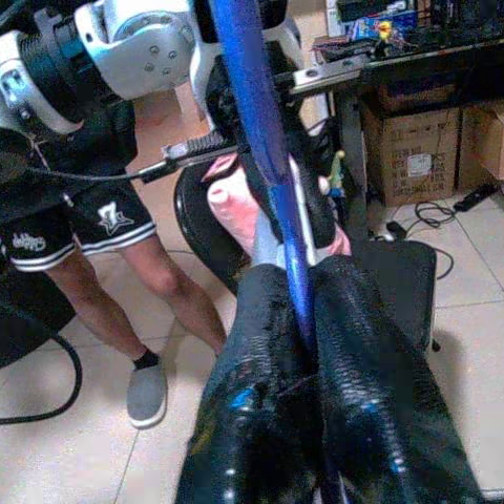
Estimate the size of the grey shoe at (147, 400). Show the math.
Real span ~ 16.9 cm
Opposite edges: (147, 368), (147, 427)
Span in pixels = 427 - 368 = 59 px
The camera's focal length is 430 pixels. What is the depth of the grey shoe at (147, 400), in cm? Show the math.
Depth = focal length * real span / span in pixels = 430 * 16.9 / 59 = 123.2 cm
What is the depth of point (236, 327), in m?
0.080
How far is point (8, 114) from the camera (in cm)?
26.9
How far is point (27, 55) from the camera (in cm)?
26.0
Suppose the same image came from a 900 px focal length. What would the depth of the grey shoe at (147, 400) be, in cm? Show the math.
Depth = focal length * real span / span in pixels = 900 * 16.9 / 59 = 257.8 cm
